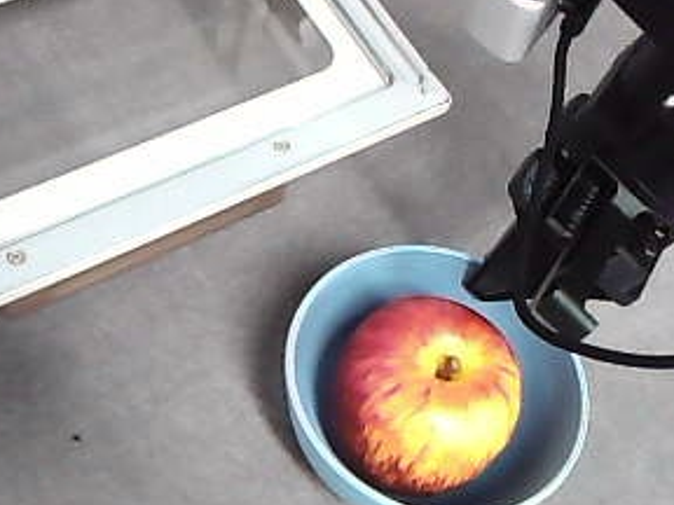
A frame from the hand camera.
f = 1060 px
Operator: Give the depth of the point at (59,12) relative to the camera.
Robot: 52 cm
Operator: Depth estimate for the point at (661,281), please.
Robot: 52 cm
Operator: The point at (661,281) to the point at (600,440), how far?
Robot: 9 cm
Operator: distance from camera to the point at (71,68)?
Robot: 50 cm
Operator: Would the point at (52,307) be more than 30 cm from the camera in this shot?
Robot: Yes
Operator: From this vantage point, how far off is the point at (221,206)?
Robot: 43 cm
